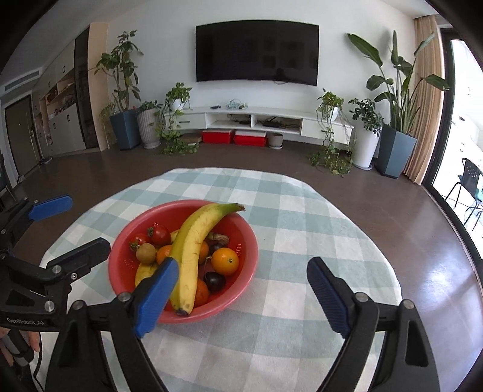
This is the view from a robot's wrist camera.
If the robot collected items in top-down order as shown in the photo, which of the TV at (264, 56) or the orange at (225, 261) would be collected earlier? The TV
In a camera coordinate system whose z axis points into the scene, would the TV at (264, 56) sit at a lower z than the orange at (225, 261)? No
